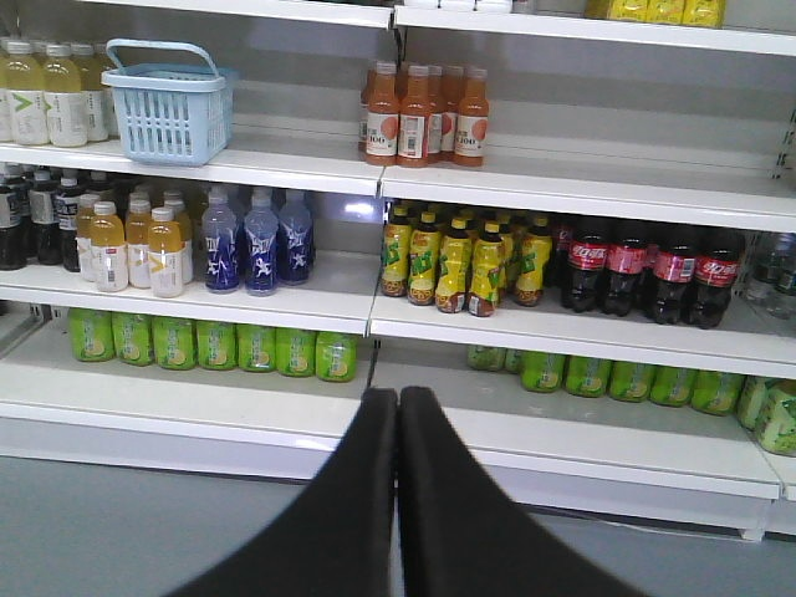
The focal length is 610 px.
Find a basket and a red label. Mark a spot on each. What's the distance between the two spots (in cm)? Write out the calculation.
Basket: pixel (172, 106), depth ≈ 108.7 cm
Red label: pixel (587, 255), depth ≈ 132.2 cm
Offset across the image ≈ 84.2 cm
Depth offset = 132.2 − 108.7 = 23.5 cm
Distance = √(offset across the image² + depth offset²) = √(84.2² + 23.5²) = 87.4 cm
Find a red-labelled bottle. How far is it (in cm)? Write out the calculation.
Location: (592, 230)
Opposite edges: (569, 259), (602, 267)
Span in the image = √((602 − 569)² + (267 − 259)²) = 34 px
True span ≈ 7.0 cm
Depth = focal length × true span / span in the image = 610 × 7.0 / 34 = 125.6 cm
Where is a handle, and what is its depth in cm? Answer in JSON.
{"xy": [120, 42], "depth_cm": 105.3}
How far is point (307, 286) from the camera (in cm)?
141.0
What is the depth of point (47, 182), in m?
1.36
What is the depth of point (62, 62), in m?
1.15
